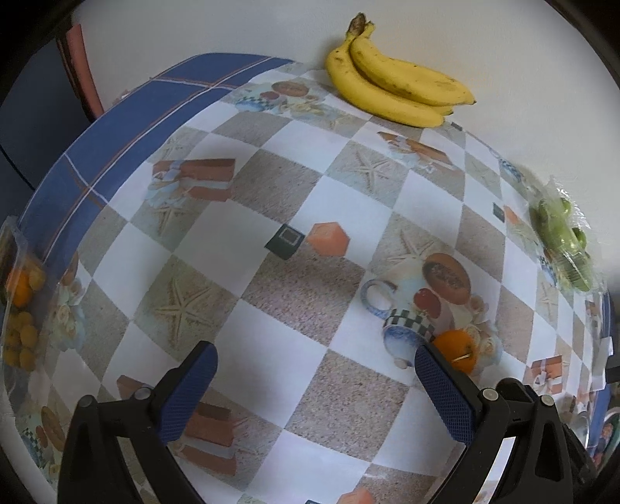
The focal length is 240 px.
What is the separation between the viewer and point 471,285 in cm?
17.5

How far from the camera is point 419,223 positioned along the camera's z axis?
0.188m

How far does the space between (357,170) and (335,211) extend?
0.054 metres

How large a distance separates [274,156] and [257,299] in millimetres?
130

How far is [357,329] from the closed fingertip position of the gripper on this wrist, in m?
0.037

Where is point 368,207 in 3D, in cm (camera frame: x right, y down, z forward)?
(4.5, -5.3, 18.7)

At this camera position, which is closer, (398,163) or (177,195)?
(177,195)

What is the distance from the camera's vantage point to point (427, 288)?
170 millimetres

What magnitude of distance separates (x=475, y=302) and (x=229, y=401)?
0.672ft

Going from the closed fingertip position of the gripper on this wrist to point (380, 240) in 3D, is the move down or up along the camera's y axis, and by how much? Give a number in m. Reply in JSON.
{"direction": "up", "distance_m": 0.060}

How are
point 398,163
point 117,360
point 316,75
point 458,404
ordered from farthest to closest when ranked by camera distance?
1. point 316,75
2. point 398,163
3. point 117,360
4. point 458,404

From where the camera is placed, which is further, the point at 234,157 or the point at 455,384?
the point at 234,157

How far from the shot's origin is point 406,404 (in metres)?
0.139

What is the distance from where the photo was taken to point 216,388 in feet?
0.428

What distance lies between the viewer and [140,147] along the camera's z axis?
19.3cm

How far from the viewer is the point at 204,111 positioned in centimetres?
21.8

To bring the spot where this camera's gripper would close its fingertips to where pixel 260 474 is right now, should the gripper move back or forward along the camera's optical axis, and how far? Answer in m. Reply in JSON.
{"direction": "back", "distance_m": 0.019}

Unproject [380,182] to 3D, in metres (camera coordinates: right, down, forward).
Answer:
(0.060, -0.082, 0.198)

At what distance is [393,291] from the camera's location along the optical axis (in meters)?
0.166

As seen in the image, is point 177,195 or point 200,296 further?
point 177,195

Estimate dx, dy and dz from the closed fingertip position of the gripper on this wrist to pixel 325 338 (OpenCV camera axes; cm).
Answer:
(0.7, 0.7, 2.0)

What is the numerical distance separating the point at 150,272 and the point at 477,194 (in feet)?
1.088

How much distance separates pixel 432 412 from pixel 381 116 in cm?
31.2

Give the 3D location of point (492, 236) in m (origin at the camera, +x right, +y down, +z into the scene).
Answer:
(0.187, -0.038, 0.197)

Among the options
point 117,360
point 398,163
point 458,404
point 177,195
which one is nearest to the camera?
point 458,404

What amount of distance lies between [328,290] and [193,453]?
151 mm

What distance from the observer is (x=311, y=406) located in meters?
0.134
